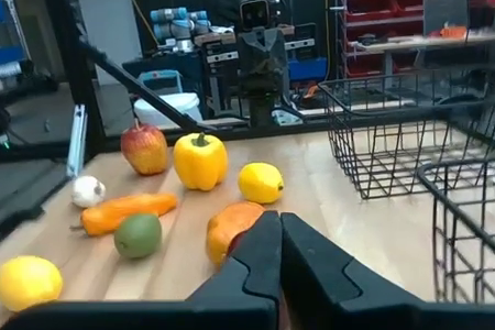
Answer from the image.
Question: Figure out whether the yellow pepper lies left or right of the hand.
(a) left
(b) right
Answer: (a) left

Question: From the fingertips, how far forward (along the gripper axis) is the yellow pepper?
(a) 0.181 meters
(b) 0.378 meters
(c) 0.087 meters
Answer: (b) 0.378 meters

